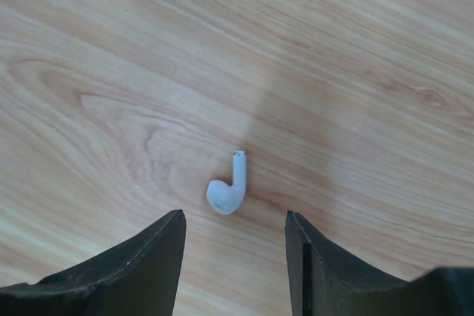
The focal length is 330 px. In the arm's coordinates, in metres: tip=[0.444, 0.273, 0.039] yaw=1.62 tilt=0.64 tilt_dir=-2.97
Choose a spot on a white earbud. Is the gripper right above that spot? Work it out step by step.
White earbud: pixel (226, 196)
Going straight down, the gripper lands at: (235, 206)
Error right in the picture ~ -0.005 m
Error up in the picture ~ 0.005 m
Picture right, in the arm's axes = (cos(yaw), sin(yaw)) = (cos(1.62), sin(1.62)) = (-0.049, 0.999)
Picture up, in the arm's axes = (-sin(yaw), cos(yaw)) = (-0.999, -0.049)
Move = error right * picture right + error up * picture up = -0.005 * (-0.049, 0.999) + 0.005 * (-0.999, -0.049) = (-0.005, -0.005) m
New position = tip + move = (0.444, 0.273) + (-0.005, -0.005) = (0.439, 0.268) m
Length of the move = sqrt((-0.005)**2 + (-0.005)**2) = 0.007 m
Lined up (within 0.02 m)? 0.007 < 0.02, so yes
